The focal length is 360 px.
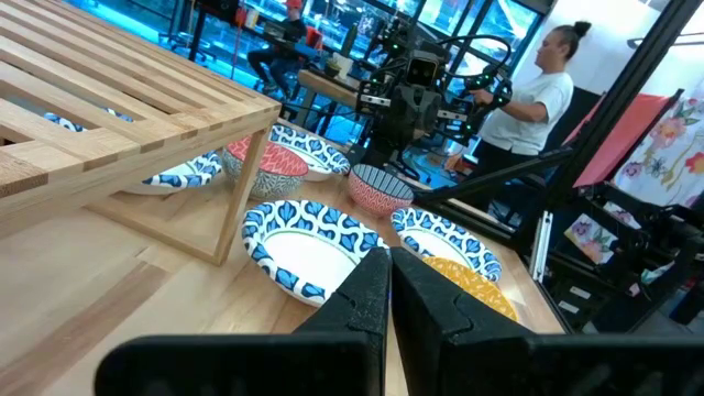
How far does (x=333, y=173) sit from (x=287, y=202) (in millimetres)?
227

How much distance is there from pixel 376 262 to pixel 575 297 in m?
0.900

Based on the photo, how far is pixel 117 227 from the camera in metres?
0.340

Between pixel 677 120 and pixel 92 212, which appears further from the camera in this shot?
pixel 677 120

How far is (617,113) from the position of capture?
0.662 meters

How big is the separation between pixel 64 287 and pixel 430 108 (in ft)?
1.638

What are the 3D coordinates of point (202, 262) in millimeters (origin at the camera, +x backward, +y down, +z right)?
(-351, 60, -151)

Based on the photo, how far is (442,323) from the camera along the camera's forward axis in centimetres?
6.1

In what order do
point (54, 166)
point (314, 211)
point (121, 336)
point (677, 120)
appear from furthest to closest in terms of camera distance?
1. point (677, 120)
2. point (314, 211)
3. point (121, 336)
4. point (54, 166)

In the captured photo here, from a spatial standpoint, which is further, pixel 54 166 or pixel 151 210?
pixel 151 210

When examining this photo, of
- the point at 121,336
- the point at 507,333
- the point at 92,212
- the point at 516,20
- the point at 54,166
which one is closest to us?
the point at 507,333

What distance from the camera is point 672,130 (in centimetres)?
278.9

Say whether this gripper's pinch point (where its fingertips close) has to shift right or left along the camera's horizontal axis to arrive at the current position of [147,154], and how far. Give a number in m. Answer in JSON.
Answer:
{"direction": "left", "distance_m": 0.094}

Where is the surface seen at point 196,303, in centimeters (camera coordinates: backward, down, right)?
(-30.1, 8.7, -13.6)

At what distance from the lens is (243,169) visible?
31.5cm

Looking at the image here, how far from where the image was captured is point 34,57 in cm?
16.7

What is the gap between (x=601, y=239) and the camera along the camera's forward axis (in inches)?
119.80

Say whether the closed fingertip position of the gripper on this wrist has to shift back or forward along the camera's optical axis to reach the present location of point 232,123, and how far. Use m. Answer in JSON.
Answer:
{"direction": "forward", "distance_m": 0.107}

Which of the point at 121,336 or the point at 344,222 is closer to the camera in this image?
the point at 121,336

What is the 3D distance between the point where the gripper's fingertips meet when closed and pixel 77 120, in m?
0.127

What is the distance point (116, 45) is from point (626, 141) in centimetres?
379.5

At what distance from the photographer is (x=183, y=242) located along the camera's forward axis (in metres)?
0.354

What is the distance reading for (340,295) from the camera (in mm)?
72

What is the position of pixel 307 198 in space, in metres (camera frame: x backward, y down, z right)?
(-0.583, -0.005, -0.079)

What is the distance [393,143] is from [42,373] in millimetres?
633

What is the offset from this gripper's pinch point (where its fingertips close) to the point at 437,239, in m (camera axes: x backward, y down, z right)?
(-0.514, 0.047, 0.133)

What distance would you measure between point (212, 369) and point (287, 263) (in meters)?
0.377
